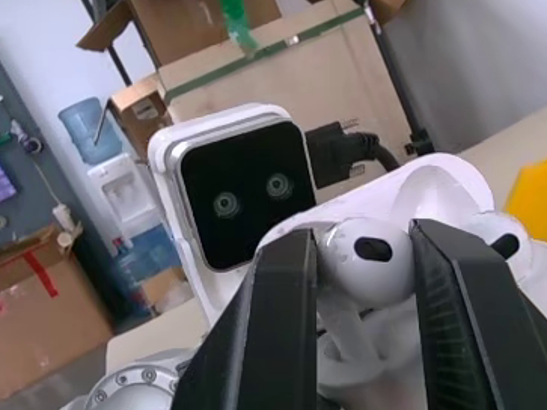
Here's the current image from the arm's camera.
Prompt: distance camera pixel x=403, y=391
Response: Roughly 0.103 m

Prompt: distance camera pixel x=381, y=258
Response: Roughly 0.096 m

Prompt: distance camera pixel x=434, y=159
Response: Roughly 0.126 m

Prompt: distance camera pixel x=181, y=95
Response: Roughly 1.037 m

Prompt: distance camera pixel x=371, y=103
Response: Roughly 1.106 m

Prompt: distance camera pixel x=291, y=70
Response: Roughly 1.066 m

